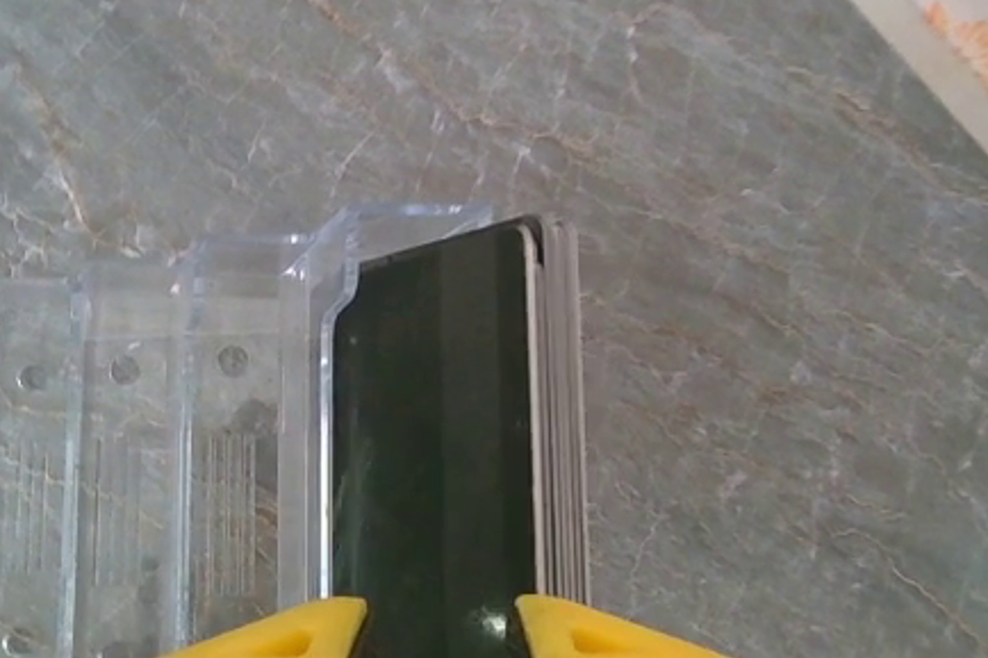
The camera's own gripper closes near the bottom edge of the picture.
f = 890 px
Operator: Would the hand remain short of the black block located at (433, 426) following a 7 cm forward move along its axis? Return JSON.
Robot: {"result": false}
